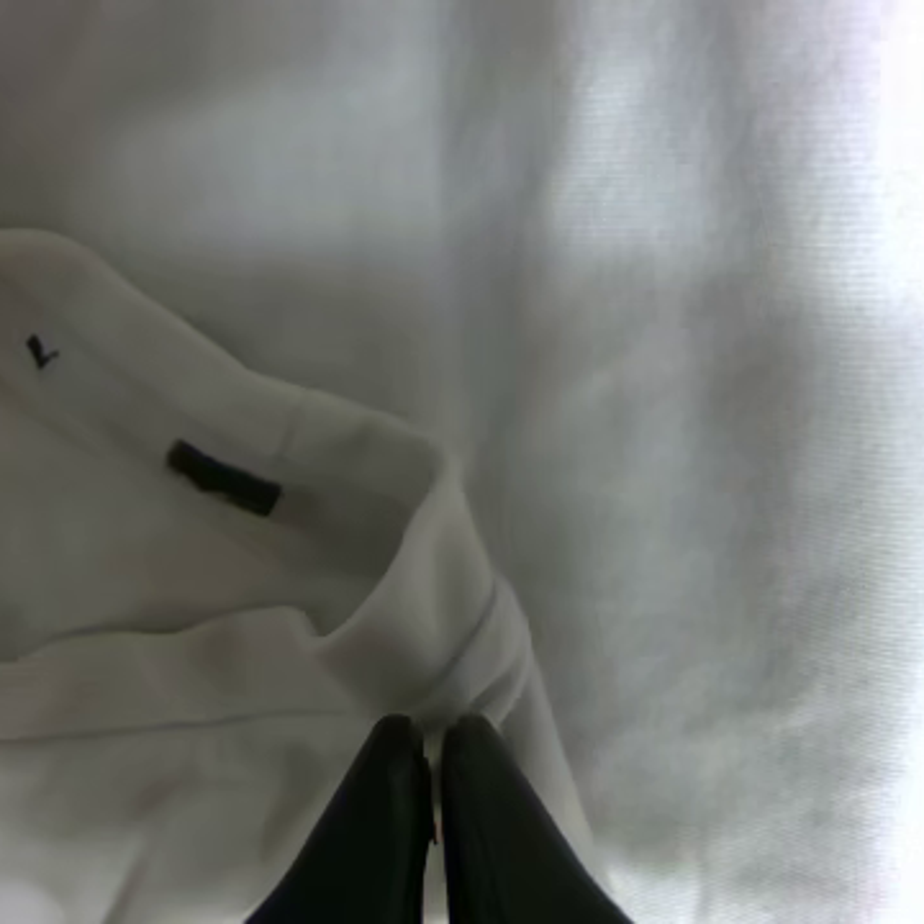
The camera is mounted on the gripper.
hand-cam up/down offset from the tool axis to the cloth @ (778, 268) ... up by 51 mm
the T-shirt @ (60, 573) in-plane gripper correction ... left by 50 mm / up by 9 mm
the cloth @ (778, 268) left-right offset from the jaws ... right by 39 mm
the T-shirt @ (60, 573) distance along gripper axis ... 23 mm
